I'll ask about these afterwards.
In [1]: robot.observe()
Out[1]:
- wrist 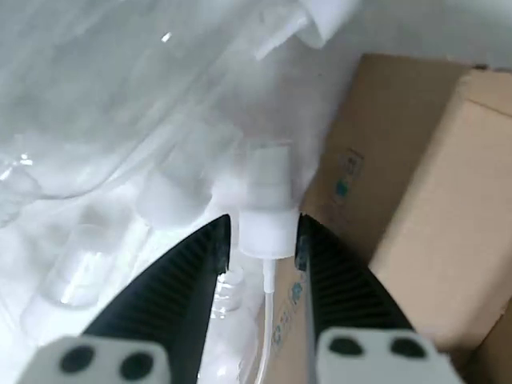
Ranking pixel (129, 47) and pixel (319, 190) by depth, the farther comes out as pixel (319, 190).
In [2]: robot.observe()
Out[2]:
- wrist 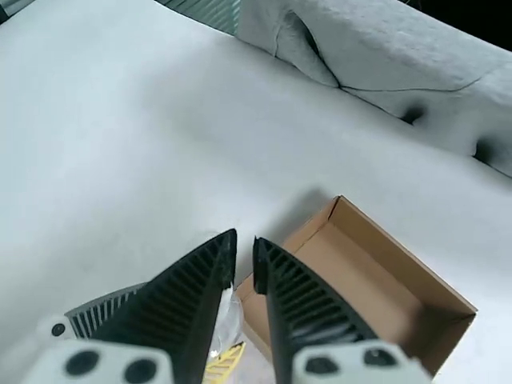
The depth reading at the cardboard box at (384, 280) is 0.358 metres.
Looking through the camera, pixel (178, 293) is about 0.099 metres away.
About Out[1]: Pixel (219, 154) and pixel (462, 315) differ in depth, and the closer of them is pixel (219, 154).
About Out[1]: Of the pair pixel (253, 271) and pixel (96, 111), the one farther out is pixel (253, 271).
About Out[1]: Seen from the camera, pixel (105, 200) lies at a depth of 0.141 metres.
